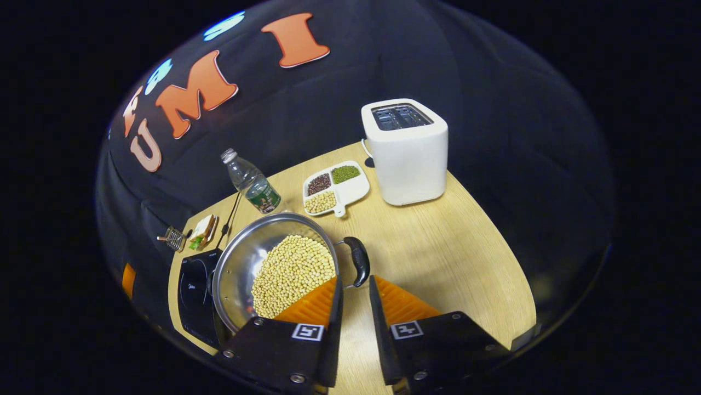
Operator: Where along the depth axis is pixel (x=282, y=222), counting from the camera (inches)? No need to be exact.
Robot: Roughly 12 inches from the viewpoint.
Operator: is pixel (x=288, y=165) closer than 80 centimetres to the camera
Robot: yes
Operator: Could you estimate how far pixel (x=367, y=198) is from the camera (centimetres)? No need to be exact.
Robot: Pixel (x=367, y=198) sits about 34 centimetres away.
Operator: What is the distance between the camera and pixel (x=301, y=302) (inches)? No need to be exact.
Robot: I'd say 4 inches.
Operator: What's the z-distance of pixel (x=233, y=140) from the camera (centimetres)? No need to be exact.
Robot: About 47 centimetres.
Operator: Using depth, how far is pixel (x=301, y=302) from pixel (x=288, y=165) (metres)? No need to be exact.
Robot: Best guess: 0.59 metres.
